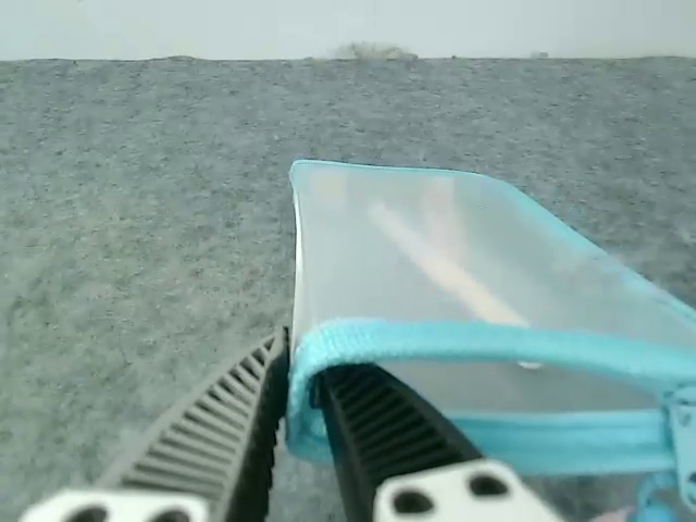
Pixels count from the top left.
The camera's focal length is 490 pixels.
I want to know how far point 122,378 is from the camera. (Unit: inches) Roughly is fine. 9 in.
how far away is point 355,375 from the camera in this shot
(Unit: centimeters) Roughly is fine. 11 cm.
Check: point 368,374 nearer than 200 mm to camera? Yes.
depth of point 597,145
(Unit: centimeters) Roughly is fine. 35 cm.
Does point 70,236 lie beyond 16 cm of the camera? Yes.
